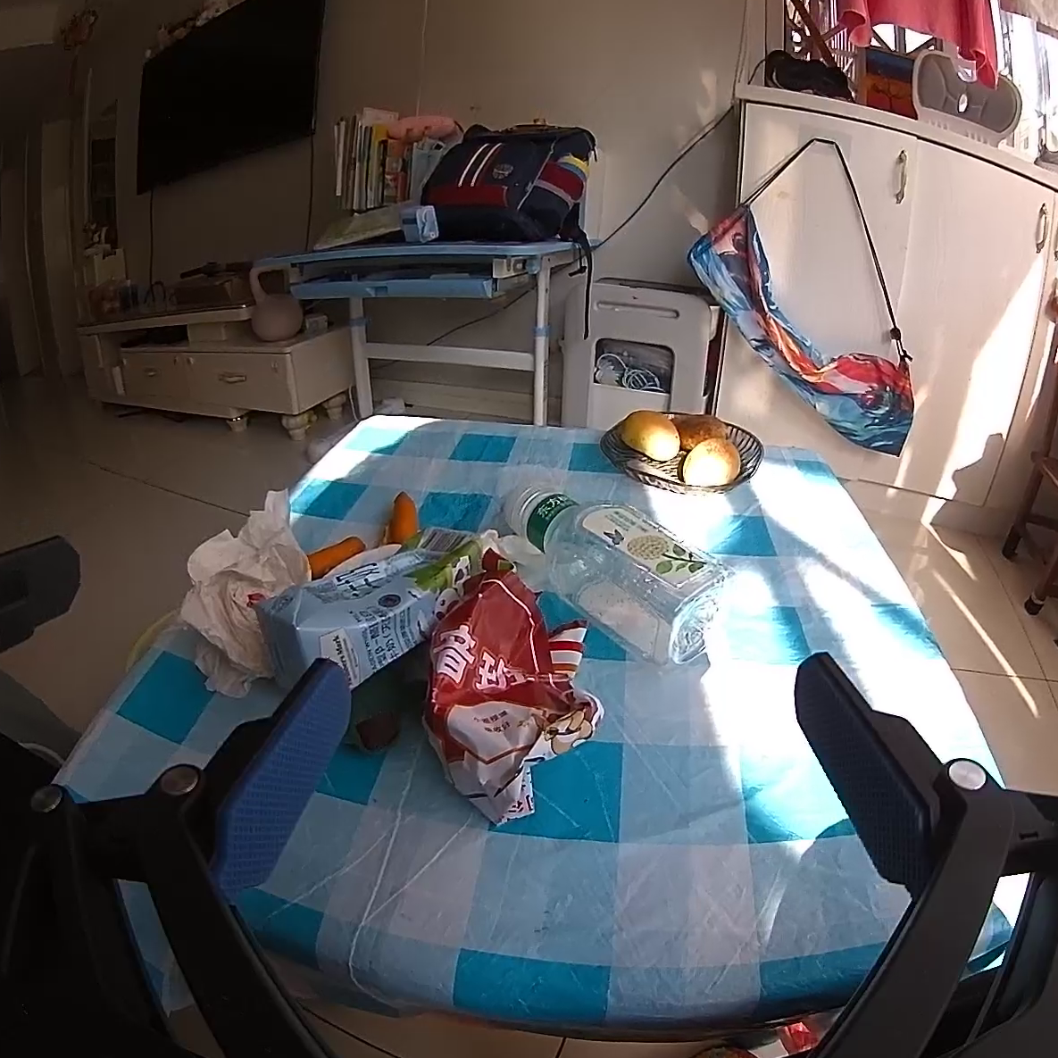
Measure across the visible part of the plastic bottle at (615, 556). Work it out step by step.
Actual size ≈ 6.9 cm
Edges: (581, 611), (642, 514)
Size in the image = √((642 − 581)² + (611 − 514)²) = 115 px
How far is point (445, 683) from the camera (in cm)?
21.8
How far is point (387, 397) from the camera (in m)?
1.773
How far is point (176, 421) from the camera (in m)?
1.687
